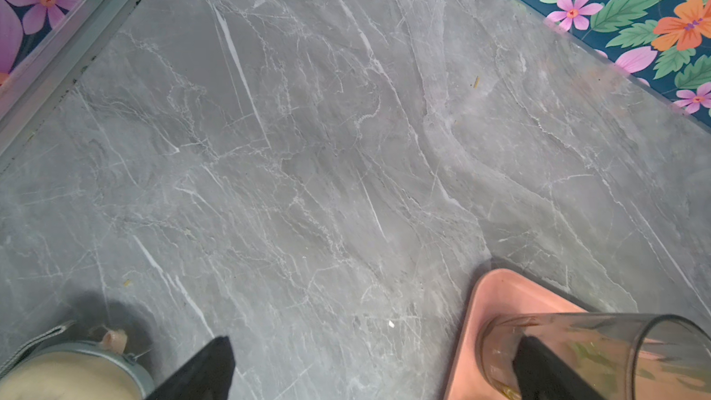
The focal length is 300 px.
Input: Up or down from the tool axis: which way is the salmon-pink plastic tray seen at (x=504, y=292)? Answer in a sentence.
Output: It's down in the gripper's frame.
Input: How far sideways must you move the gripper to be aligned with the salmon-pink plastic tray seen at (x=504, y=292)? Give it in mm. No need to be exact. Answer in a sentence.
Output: That's 117 mm right.
